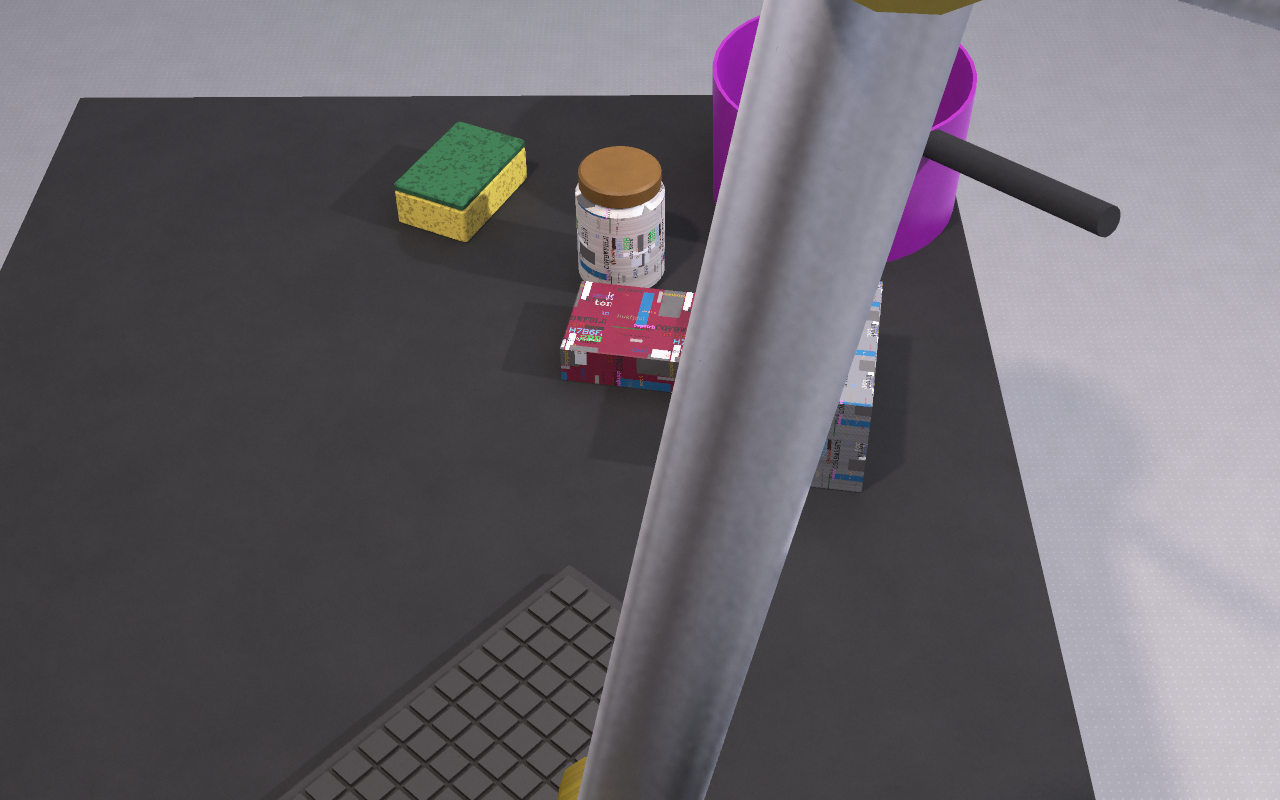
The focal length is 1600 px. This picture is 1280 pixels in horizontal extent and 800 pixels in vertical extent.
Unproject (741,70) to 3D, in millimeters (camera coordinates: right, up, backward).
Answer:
(82, 265, -1288)

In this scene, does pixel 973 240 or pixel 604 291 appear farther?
pixel 973 240

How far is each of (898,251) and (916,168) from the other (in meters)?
0.789

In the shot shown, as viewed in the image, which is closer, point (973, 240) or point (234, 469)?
point (234, 469)

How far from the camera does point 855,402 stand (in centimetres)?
100.3

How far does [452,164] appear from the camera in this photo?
1.263 metres

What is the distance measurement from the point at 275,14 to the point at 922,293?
2.164m

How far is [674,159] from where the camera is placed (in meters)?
1.331

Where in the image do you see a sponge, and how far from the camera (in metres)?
[461, 181], 1.247 metres

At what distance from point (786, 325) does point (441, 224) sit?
808 millimetres

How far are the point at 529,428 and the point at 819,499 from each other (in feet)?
0.674

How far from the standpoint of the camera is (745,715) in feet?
3.050

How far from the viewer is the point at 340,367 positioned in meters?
1.149

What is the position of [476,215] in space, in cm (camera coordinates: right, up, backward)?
(-12.8, 14.4, -125.0)

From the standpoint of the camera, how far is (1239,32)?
9.779 feet

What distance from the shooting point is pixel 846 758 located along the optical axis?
0.908 meters

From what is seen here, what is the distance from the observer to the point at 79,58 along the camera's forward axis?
9.669ft
